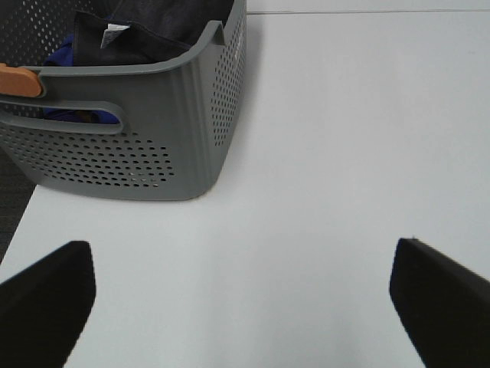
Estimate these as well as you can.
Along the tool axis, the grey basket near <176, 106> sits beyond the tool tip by 8 inches.
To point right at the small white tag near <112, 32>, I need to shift 6 inches to the left and 2 inches up.
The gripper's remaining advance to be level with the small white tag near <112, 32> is 14 inches.
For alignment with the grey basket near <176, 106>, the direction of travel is left.
